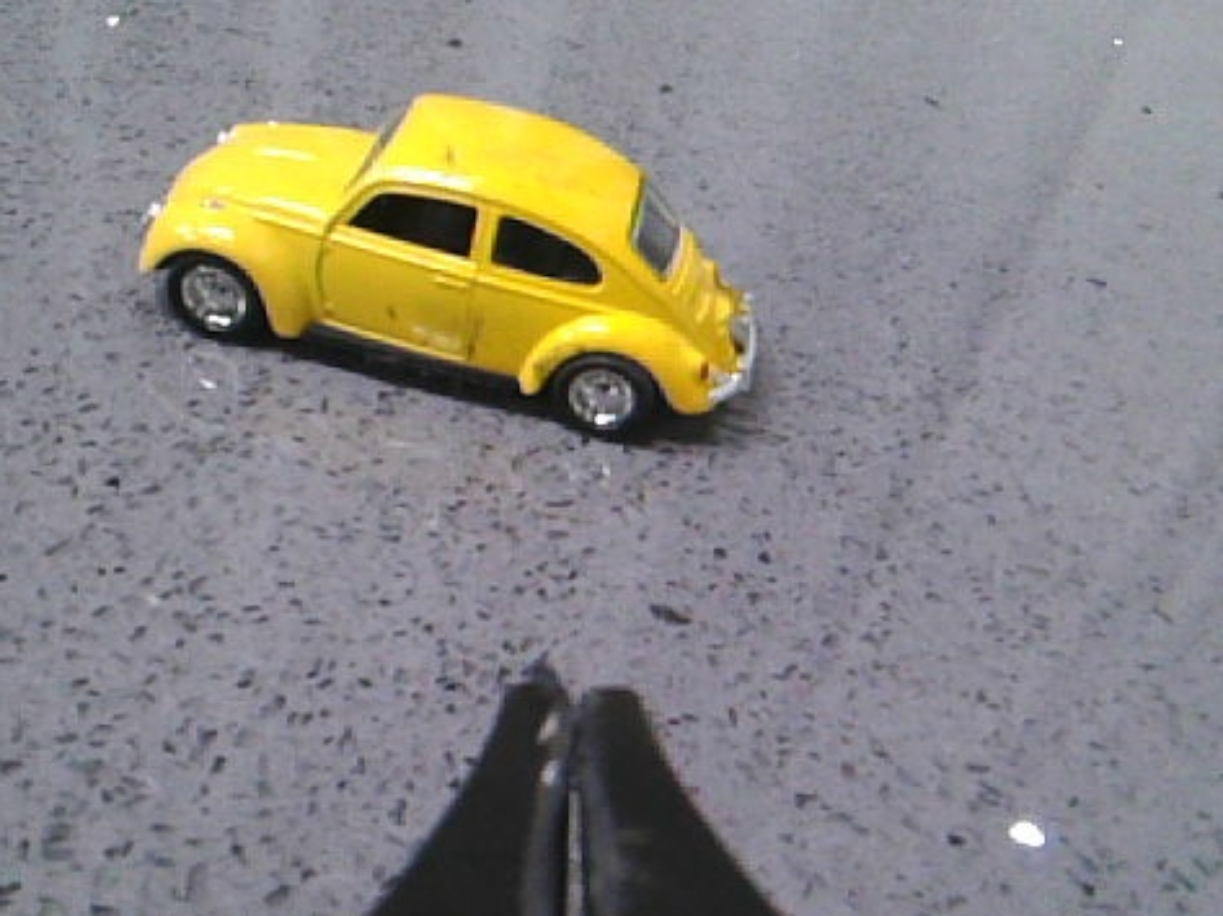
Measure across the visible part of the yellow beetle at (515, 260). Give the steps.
Actual size: about 10.4 cm
Edges: (179, 176), (751, 320)
Size in pixels = sqrt((751 - 179)^2 + (320 - 176)^2) = 590 px
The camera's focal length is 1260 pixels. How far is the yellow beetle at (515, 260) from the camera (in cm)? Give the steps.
Distance from the camera = focal length * actual size / size in pixels = 1260 * 10.4 / 590 = 22.2 cm
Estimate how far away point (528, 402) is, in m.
0.226
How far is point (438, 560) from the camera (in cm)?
19.0
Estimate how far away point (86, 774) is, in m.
0.150
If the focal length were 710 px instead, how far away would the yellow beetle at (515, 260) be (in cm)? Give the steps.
Distance from the camera = focal length * actual size / size in pixels = 710 * 10.4 / 590 = 12.5 cm
